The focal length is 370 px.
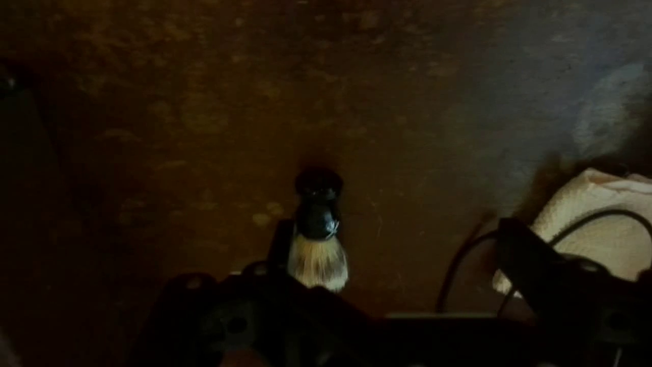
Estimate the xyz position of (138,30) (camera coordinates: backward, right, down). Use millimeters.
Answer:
(-240, -121, -100)

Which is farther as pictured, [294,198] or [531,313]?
[531,313]

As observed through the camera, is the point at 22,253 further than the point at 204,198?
No

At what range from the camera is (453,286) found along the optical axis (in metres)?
0.370

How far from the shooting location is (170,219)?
324 mm

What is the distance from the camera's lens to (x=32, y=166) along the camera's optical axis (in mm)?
262

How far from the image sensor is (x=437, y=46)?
0.247 metres

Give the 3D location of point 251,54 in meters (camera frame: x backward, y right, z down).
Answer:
(-0.249, -0.050, -0.087)

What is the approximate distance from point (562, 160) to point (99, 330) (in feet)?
1.411

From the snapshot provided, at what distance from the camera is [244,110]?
27.0cm

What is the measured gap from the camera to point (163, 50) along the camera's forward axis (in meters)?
0.247

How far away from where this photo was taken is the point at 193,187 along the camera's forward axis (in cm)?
30.6

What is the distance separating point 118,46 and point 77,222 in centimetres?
16.1

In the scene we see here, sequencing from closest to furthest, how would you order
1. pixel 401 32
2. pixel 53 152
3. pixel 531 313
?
pixel 401 32
pixel 53 152
pixel 531 313

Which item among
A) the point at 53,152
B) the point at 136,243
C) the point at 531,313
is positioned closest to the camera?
the point at 53,152

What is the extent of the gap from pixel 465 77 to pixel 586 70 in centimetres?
8.1

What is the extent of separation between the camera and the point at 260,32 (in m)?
0.241

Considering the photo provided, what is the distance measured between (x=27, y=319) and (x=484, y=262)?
36.6 centimetres

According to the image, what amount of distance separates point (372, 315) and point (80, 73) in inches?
13.25

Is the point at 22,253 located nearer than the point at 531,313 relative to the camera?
Yes

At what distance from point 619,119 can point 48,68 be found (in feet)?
1.324

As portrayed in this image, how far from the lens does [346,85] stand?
0.855 ft

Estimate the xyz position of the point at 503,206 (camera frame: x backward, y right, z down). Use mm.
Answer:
(-317, 150, 18)
